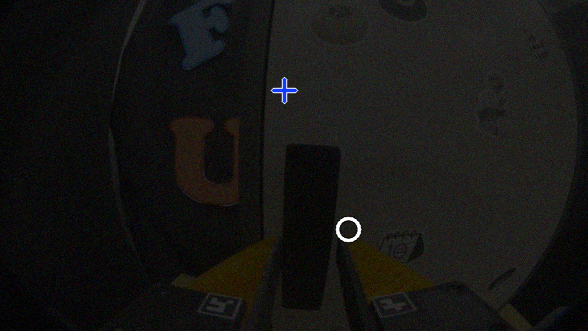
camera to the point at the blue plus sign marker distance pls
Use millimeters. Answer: 156 millimetres
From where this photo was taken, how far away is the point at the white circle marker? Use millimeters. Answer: 167 millimetres
